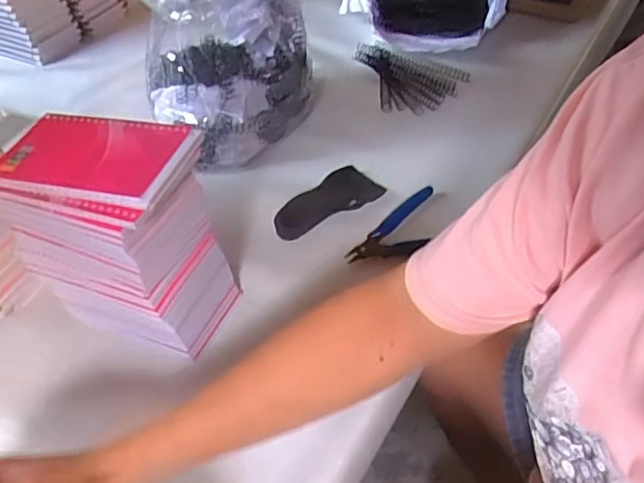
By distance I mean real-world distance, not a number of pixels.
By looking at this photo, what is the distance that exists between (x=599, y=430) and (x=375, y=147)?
43.5 cm

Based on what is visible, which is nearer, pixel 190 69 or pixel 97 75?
pixel 190 69

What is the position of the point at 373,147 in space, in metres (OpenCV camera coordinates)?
(0.058, -0.107, 0.659)

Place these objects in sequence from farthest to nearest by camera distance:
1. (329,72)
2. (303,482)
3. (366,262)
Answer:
(329,72) > (366,262) > (303,482)

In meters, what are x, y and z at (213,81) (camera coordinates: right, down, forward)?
(-0.110, -0.163, 0.591)

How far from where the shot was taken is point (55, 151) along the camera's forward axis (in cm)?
41.0

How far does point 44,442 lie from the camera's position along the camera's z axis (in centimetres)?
45.2

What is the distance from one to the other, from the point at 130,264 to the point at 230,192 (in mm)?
245

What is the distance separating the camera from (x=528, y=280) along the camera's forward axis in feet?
1.00

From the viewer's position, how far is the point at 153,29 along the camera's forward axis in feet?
1.90

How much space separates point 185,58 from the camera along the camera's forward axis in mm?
565

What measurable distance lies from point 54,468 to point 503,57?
26.49 inches

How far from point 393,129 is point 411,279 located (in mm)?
368

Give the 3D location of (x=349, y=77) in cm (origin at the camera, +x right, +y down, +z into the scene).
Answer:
(3.6, -21.2, 75.4)

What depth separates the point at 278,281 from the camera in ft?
1.76

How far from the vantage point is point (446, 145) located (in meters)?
0.65

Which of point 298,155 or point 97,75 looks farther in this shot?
point 97,75

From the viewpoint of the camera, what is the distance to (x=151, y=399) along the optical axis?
0.47m

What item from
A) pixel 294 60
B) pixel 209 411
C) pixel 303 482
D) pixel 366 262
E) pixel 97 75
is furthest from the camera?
pixel 97 75

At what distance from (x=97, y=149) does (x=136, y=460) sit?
0.21 meters

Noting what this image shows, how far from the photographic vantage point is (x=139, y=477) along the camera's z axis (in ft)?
1.14

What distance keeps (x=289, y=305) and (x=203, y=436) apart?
17.9 centimetres
